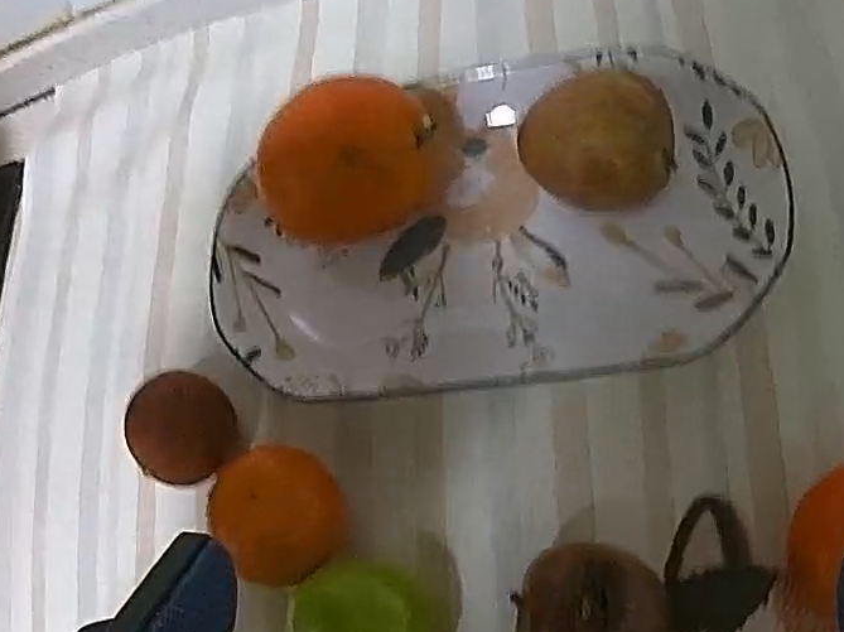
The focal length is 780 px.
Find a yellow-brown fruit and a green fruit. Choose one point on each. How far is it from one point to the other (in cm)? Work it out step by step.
Yellow-brown fruit: pixel (597, 135), depth ~ 31.0 cm
Green fruit: pixel (361, 623), depth ~ 28.3 cm
Difference in the image plane ~ 21.4 cm
Depth difference = 31.0 - 28.3 = 2.7 cm
Total distance = sqrt(difference in the image plane**2 + depth difference**2) = sqrt(21.4**2 + 2.7**2) = 21.6 cm
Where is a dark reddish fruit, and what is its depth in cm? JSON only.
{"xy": [179, 425], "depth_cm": 32.8}
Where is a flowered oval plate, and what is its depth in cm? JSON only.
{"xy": [613, 299], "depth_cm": 34.4}
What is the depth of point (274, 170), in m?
0.33
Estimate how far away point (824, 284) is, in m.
0.33
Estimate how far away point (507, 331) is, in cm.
34.8
